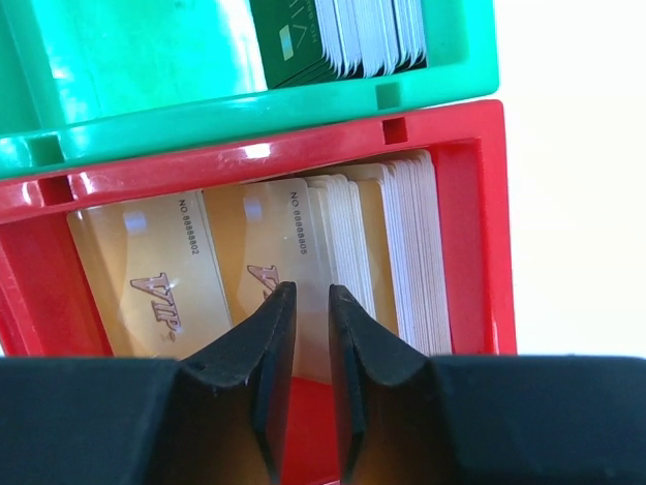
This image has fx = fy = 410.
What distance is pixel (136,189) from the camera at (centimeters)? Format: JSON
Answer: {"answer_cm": 10.2}
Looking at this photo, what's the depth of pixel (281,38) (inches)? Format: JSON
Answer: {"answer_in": 5.9}
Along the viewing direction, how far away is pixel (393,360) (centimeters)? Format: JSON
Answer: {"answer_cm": 8.0}
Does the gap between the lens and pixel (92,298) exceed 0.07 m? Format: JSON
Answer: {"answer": true}
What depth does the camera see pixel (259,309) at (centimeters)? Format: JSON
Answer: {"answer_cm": 11.6}
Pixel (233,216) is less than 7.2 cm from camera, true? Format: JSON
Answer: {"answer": false}
